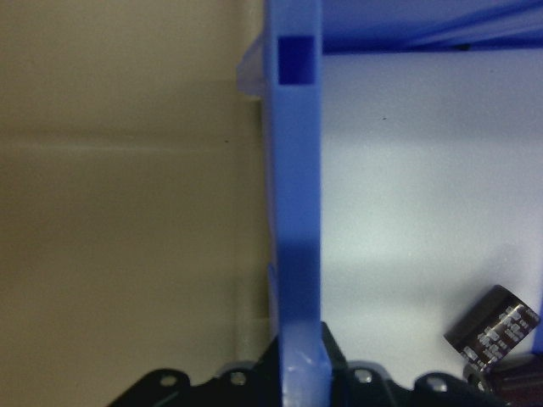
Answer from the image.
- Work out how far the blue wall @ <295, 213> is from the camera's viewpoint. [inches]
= 3.8
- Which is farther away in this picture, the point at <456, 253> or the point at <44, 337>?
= point at <44, 337>
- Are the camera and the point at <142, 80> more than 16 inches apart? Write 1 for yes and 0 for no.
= 0
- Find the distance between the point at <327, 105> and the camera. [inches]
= 8.6
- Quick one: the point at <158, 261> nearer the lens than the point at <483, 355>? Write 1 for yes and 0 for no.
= 0
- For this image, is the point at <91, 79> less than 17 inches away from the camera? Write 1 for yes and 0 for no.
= 1
